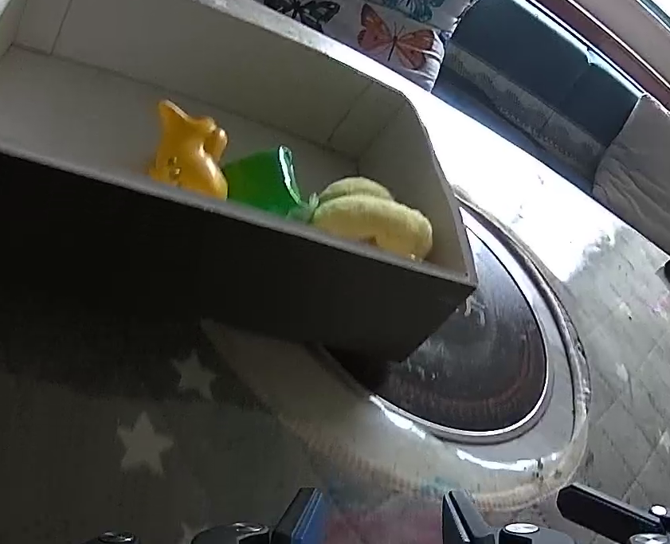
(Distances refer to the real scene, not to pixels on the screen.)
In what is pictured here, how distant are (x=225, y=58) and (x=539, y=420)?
317 mm

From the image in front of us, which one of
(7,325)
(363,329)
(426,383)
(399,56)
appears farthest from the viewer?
(399,56)

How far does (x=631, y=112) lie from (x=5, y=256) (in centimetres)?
212.9

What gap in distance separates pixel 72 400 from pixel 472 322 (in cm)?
26.9

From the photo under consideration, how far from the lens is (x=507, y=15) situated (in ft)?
5.778

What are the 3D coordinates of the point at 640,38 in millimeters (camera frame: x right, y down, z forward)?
(1357, -1129, 2321)

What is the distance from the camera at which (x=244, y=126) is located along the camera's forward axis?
1.308 feet

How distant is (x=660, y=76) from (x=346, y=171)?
102.82 inches

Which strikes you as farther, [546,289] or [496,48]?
[496,48]

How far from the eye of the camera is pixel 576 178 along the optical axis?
1.918 meters

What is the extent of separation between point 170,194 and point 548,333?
33.0 cm

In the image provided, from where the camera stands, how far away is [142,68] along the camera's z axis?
367 millimetres

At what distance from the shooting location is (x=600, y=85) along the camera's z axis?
6.104 feet

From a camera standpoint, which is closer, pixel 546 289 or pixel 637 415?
pixel 637 415

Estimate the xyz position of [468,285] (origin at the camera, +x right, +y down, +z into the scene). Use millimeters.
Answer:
(64, 6, 279)

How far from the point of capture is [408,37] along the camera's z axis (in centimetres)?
155.9

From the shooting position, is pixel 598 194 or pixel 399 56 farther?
pixel 598 194

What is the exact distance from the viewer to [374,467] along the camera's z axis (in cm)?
26.8

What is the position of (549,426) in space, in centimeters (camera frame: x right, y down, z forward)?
(14.1, 10.0, 36.3)

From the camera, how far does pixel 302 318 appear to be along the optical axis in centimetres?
28.5

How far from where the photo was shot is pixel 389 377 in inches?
12.52

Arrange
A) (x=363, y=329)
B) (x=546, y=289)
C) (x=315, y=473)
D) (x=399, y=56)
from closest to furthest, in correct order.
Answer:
1. (x=315, y=473)
2. (x=363, y=329)
3. (x=546, y=289)
4. (x=399, y=56)

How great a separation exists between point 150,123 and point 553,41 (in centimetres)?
180.7
